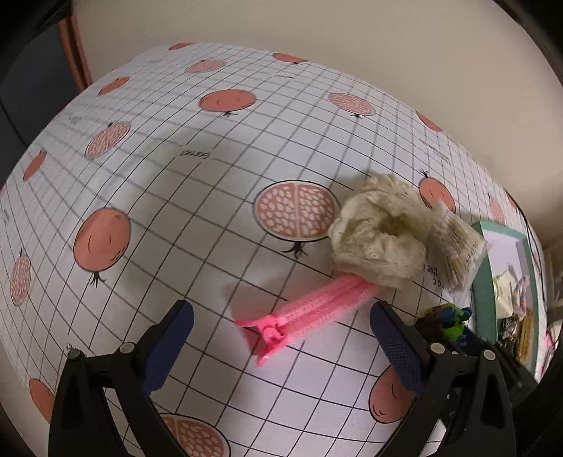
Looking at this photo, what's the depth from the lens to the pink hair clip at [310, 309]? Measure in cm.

12.4

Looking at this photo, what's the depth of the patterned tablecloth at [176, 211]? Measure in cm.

16.1

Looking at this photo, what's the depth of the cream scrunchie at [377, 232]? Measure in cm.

13.8

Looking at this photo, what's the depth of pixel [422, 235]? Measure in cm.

14.5

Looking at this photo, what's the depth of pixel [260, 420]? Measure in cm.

11.1

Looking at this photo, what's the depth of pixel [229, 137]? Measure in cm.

19.8

